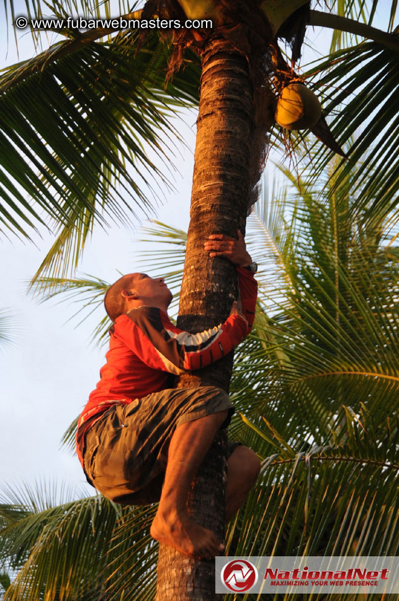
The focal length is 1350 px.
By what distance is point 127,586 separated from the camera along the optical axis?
23.4ft

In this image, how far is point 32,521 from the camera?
706 inches

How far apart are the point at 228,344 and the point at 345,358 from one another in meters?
4.87

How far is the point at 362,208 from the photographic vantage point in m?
8.72

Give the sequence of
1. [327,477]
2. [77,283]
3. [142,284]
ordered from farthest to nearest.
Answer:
[77,283]
[327,477]
[142,284]

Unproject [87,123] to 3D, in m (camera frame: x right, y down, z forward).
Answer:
(-0.77, -1.22, 9.23)

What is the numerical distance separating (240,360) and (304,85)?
6.14 m

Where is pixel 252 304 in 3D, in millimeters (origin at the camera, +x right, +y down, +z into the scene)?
(221, 17, 5637)

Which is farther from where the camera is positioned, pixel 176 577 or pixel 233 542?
pixel 233 542

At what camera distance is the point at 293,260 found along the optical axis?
12680mm

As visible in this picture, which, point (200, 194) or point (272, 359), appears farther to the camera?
point (272, 359)

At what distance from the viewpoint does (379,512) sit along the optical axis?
22.2 ft

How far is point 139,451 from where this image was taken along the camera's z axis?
482 cm

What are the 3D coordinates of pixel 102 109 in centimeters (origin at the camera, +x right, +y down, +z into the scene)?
(-63, -124, 872)

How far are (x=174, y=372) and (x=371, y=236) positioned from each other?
8.56 m

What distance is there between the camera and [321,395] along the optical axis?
9.87 metres

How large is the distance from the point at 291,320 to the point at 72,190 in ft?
18.6

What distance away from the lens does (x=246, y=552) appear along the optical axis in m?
7.27

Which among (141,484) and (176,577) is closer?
(176,577)

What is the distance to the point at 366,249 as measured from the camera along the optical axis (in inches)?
459

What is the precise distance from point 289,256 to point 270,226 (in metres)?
3.42

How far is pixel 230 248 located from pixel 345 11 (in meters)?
4.82

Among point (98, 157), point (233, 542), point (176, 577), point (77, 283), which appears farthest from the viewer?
point (77, 283)
